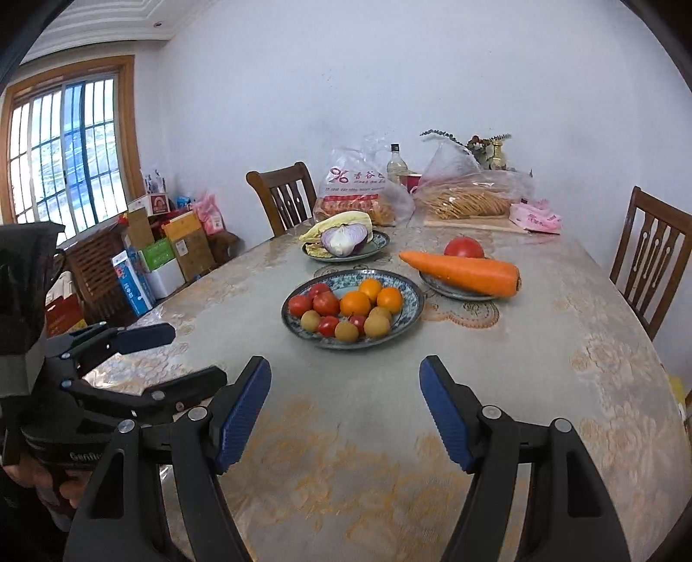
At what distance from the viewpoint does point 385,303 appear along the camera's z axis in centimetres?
30.4

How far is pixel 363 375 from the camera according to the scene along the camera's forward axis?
245 mm

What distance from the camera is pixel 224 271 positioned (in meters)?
0.530

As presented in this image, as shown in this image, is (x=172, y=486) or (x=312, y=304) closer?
(x=172, y=486)

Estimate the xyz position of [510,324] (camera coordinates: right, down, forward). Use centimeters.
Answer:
(19.7, 4.0, 27.7)

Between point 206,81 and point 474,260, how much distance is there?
2.061m

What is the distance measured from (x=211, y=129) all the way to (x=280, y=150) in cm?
64.4

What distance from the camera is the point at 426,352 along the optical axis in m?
0.261

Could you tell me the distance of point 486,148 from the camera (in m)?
0.914

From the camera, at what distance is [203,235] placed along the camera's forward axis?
5.620ft

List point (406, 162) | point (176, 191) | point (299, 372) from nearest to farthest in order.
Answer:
point (299, 372)
point (406, 162)
point (176, 191)

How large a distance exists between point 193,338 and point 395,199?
580 millimetres

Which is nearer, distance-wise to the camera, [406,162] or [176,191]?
[406,162]

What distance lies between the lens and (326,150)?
126.4 cm

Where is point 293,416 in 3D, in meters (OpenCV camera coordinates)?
(-0.046, 0.109, 0.208)

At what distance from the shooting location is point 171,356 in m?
0.288

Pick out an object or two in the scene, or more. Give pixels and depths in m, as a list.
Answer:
- blue-patterned bowl (346,344): 0.262 m
- carrot (463,273): 0.311 m

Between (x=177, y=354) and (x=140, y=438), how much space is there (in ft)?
0.924
